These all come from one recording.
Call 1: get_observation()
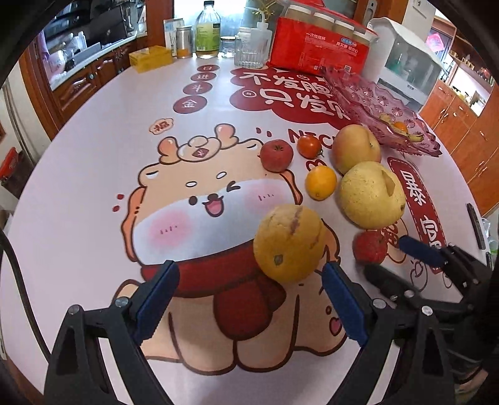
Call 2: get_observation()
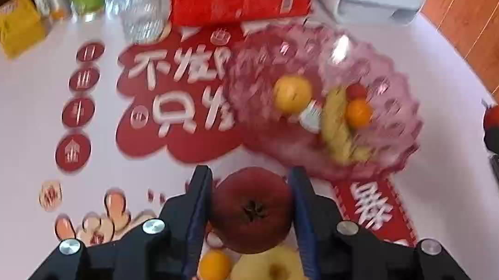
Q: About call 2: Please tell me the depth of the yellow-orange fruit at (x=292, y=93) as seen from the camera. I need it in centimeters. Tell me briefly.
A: 36.0 centimetres, roughly.
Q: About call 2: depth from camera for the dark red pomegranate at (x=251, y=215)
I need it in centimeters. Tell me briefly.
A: Close to 9.9 centimetres.
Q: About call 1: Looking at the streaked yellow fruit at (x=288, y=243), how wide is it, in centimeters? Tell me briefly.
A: Approximately 4.6 centimetres.
